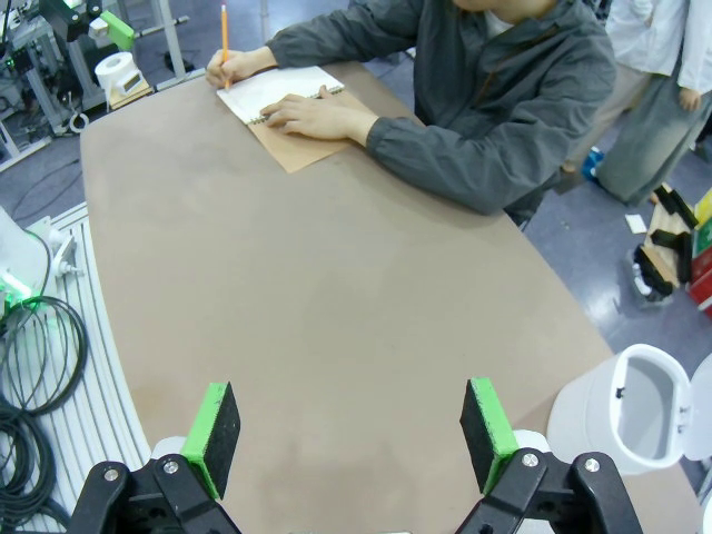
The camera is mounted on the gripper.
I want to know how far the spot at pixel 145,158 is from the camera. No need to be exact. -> Roughly 61 centimeters.
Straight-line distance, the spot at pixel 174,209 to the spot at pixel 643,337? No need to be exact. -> I get 191 centimeters.
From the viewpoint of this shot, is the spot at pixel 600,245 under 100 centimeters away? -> No
